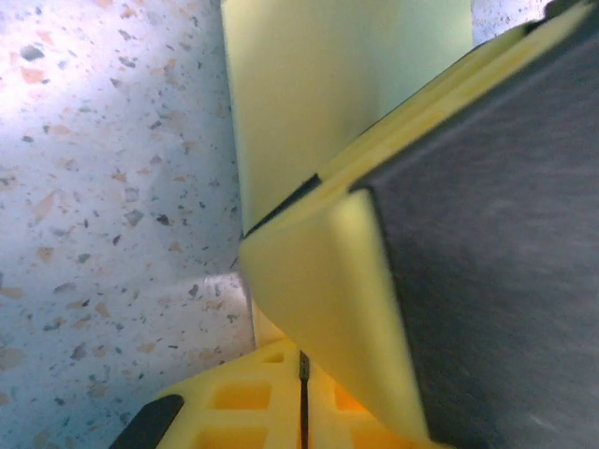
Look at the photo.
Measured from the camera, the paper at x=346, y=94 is 97 mm away.
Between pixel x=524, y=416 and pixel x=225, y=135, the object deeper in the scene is pixel x=225, y=135.
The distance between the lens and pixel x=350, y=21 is 98 mm.
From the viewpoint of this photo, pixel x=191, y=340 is 79 mm away.
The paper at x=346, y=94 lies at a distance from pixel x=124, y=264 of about 68 mm.
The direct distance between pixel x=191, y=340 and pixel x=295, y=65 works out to 68 mm.
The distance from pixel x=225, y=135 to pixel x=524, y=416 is 72 mm.
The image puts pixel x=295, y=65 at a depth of 87 mm.
